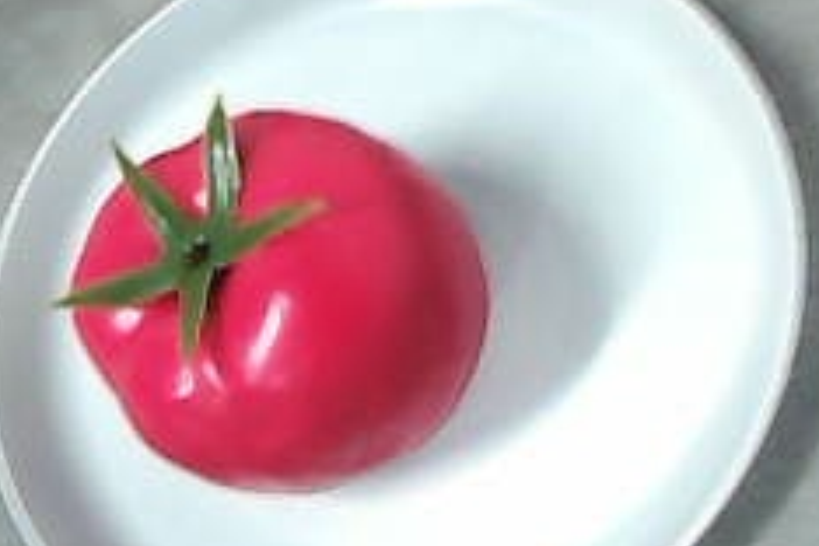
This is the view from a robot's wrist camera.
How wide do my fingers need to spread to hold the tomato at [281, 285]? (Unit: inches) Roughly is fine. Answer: roughly 3 inches
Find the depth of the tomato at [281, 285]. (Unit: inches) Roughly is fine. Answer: Maybe 11 inches.
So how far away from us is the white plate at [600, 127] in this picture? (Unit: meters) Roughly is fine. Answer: About 0.35 meters from the camera.
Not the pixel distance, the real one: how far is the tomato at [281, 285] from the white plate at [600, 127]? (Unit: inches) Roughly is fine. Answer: They're about 4 inches apart.
